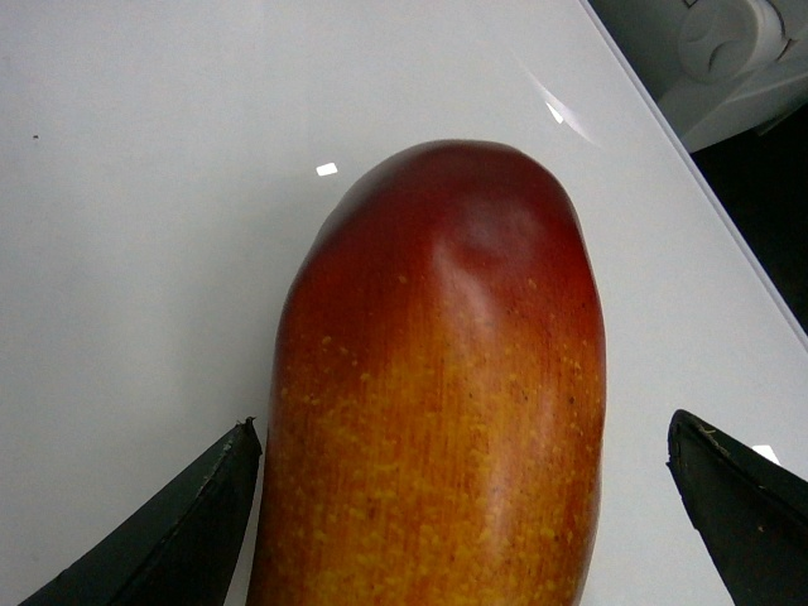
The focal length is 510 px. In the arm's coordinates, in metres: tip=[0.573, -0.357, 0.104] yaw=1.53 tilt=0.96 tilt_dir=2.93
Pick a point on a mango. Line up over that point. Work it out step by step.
Mango: pixel (441, 403)
Spot straight below the gripper: (460, 428)
Offset right in the picture ~ -0.012 m
Offset up in the picture ~ -0.002 m
Picture right, in the arm's axes = (cos(yaw), sin(yaw)) = (cos(1.53), sin(1.53)) = (0.041, 0.999)
Picture up, in the arm's axes = (-sin(yaw), cos(yaw)) = (-0.999, 0.041)
Move = offset right * picture right + offset up * picture up = -0.012 * (0.041, 0.999) + (-0.002) * (-0.999, 0.041) = (0.002, -0.012) m
New position = tip + move = (0.573, -0.357) + (0.002, -0.012) = (0.575, -0.369) m
Length of the move = sqrt(0.002**2 + (-0.012)**2) = 0.012 m
Lined up to begin with (within 0.02 m)? 0.012 < 0.02, so yes
